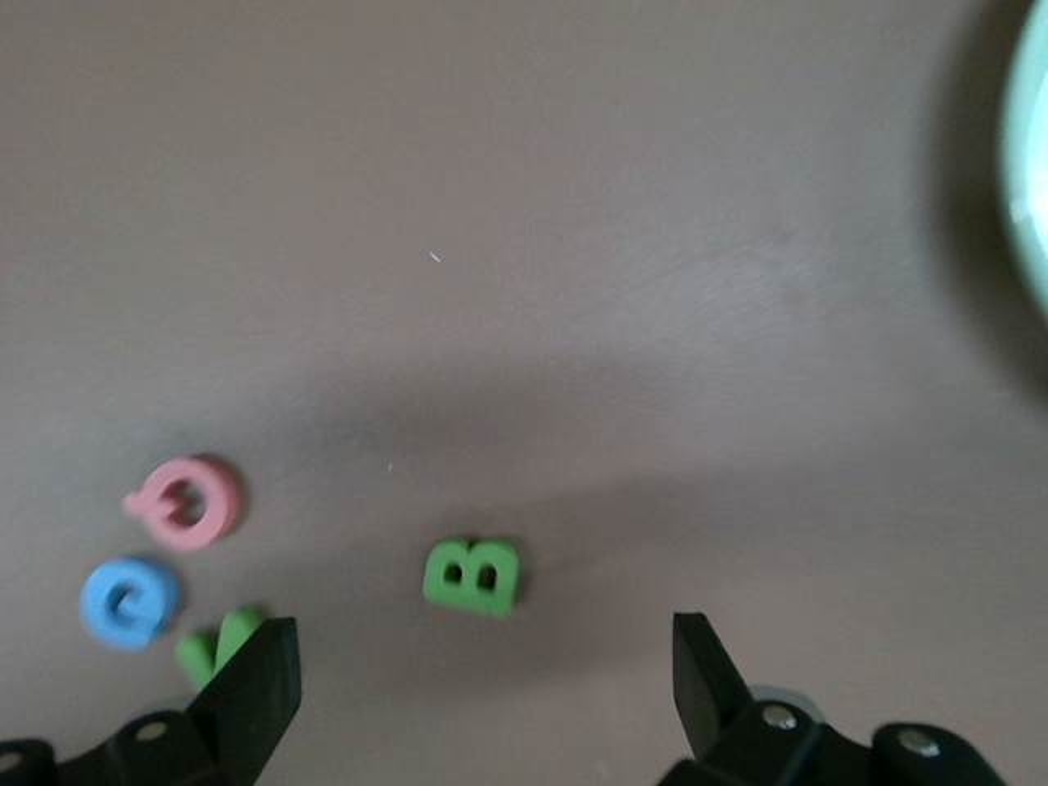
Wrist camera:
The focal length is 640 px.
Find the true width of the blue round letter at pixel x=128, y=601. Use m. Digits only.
0.034
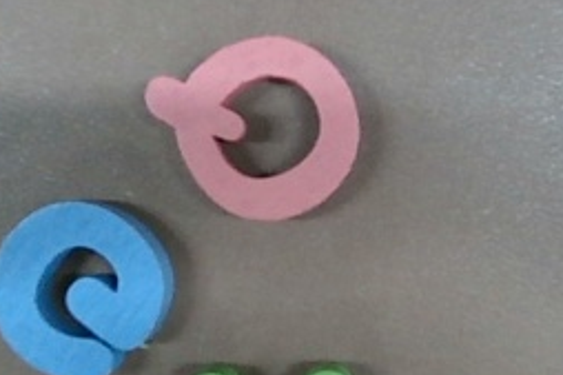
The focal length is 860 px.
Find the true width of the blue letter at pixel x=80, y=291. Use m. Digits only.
0.033
